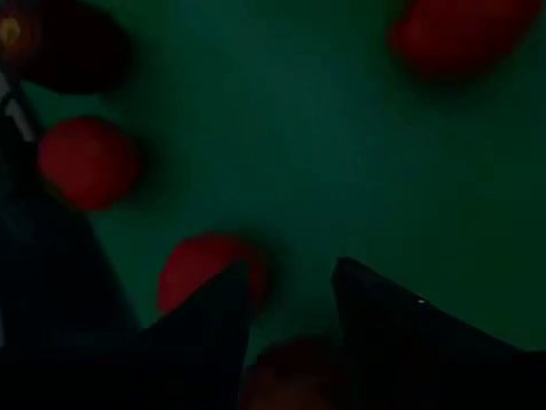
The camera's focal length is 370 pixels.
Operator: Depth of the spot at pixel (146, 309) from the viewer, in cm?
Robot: 28.4 cm.
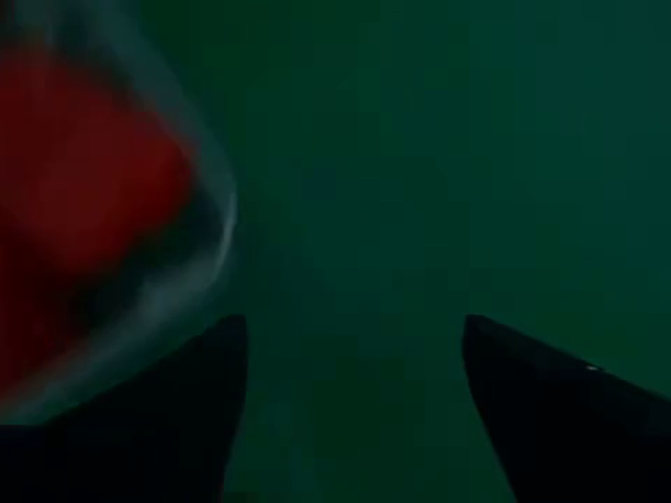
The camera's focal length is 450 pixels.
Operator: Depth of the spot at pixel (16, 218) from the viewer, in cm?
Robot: 13.8 cm.
